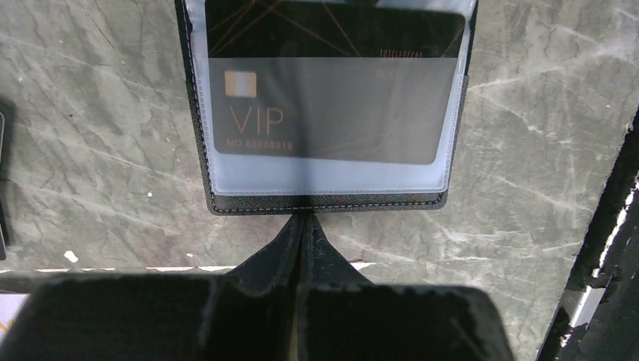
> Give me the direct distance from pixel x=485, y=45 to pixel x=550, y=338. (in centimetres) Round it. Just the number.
17
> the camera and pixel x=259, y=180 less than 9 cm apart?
No.
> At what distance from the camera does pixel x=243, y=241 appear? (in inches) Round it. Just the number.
6
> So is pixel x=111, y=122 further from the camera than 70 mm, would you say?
Yes.
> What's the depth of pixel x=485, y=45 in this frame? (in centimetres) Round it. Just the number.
12
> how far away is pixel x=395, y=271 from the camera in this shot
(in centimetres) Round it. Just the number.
17
